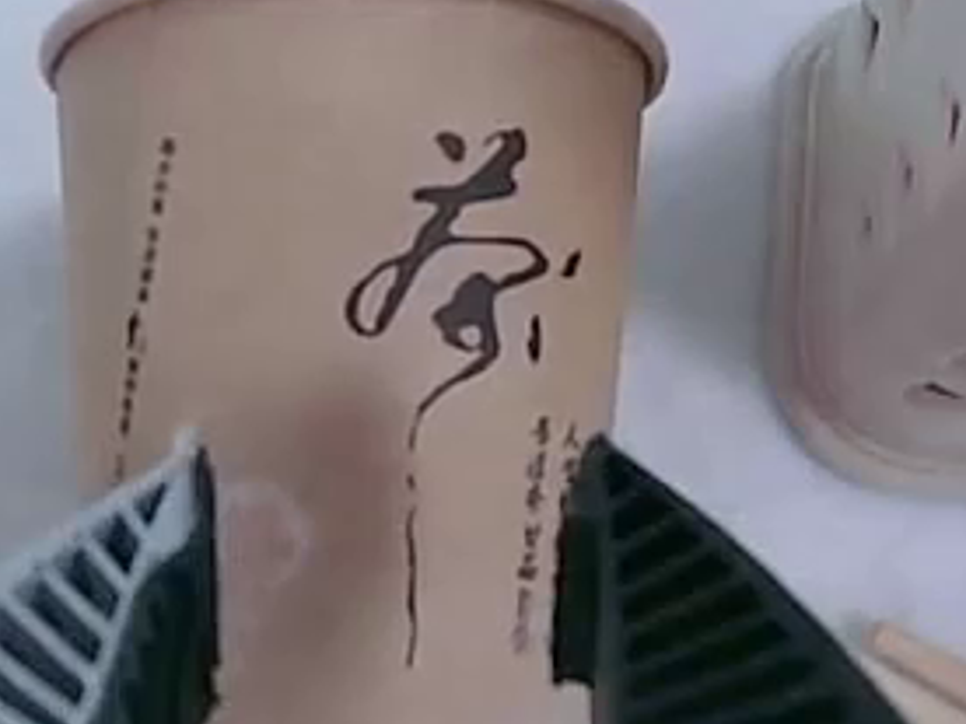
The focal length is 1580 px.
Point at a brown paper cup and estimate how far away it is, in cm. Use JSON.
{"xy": [351, 166], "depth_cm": 14.2}
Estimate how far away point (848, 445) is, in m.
0.208
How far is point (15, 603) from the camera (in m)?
0.110
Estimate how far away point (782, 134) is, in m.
0.227
